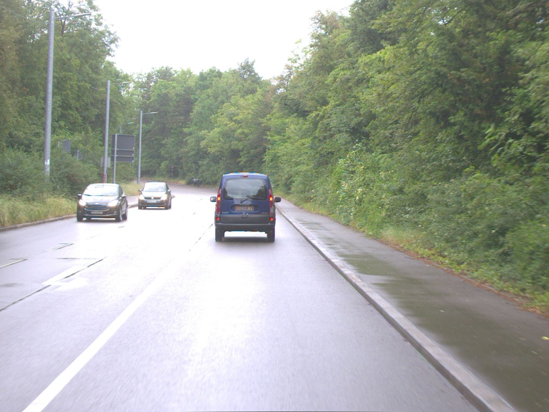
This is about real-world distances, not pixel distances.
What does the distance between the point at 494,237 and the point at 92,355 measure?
10123mm

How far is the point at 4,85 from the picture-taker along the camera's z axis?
3391 cm

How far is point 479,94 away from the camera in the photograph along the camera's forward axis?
19.7m

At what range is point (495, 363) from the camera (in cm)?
968

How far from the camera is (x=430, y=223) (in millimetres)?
29689

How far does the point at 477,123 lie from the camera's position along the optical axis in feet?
66.1

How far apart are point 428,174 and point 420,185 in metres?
0.81

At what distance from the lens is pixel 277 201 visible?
30426mm

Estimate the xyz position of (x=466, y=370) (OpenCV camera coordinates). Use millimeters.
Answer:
(1532, 1305, 9389)

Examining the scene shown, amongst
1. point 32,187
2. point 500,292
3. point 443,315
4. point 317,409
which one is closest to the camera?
point 317,409

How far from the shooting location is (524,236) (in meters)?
16.4

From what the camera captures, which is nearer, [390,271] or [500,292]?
[500,292]

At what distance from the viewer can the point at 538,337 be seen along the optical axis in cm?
1171

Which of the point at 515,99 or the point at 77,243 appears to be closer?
the point at 515,99

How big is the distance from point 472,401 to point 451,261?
1381 centimetres

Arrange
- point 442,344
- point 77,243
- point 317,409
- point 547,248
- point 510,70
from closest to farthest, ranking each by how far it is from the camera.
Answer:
point 317,409, point 442,344, point 547,248, point 510,70, point 77,243

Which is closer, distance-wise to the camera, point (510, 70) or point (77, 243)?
point (510, 70)

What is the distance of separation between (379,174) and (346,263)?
58.4 ft

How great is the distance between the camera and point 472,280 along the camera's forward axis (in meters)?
18.4

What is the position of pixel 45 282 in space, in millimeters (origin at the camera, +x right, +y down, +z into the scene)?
(-3471, 1148, 17809)

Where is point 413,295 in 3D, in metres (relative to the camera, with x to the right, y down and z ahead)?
(1.85, 1.18, 15.67)

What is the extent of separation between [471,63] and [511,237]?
3.45 metres

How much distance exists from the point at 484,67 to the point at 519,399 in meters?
13.1
